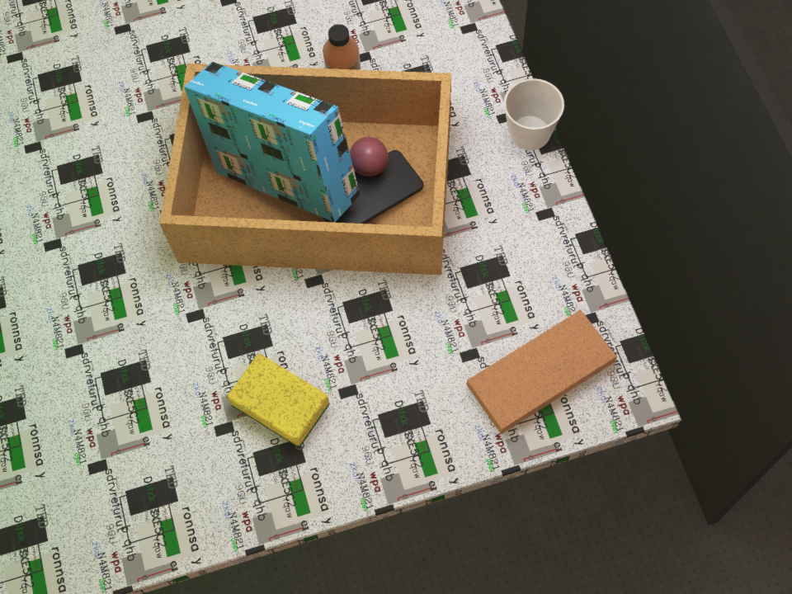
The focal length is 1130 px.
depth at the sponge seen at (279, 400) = 1.50 metres
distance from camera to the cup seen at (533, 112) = 1.70 metres
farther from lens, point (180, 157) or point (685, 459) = point (685, 459)
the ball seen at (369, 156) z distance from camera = 1.60 metres
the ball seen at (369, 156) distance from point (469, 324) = 0.28 metres
